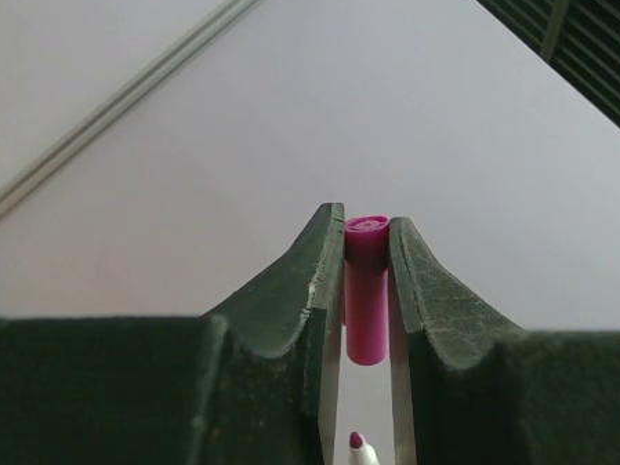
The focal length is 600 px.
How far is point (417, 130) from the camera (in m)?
0.92
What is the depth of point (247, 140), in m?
0.95
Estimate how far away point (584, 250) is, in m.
0.84
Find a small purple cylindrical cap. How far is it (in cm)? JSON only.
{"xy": [369, 229], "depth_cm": 14.4}
